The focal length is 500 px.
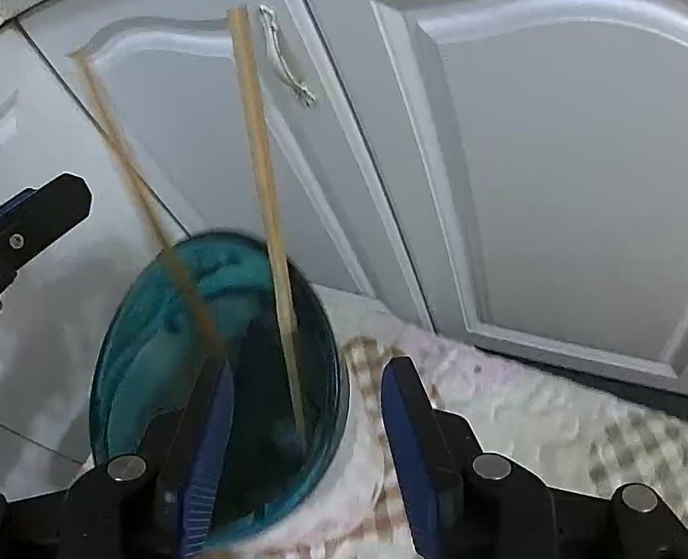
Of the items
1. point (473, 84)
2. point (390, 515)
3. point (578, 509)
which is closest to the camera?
point (578, 509)

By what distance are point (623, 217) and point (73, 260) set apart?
0.73 metres

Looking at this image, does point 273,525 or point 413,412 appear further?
point 273,525

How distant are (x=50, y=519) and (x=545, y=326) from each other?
0.63 metres

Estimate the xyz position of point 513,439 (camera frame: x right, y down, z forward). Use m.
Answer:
(0.093, 0.087, 0.252)

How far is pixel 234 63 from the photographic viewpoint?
437mm

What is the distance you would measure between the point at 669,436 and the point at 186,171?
25.82 inches

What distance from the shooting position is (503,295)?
598mm

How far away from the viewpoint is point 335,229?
0.64 m

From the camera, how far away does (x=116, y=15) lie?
43.3cm

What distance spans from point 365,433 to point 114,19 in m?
0.47

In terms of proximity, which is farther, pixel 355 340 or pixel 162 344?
pixel 355 340

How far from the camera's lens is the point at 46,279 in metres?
0.66

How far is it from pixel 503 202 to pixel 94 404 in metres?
0.39

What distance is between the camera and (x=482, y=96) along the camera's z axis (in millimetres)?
360

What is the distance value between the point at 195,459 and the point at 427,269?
55.8 centimetres

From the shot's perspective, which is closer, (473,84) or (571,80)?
(571,80)

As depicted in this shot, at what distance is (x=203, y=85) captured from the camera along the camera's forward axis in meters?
0.49

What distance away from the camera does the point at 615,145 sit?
1.105ft

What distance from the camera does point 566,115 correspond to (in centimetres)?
33.7

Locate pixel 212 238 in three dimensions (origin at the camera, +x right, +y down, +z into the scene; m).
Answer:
(-0.054, -0.016, 0.199)

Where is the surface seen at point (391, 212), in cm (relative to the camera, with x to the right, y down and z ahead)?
(5.3, -7.4, 55.6)

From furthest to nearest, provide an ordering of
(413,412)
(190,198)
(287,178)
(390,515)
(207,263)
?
1. (190,198)
2. (287,178)
3. (390,515)
4. (207,263)
5. (413,412)
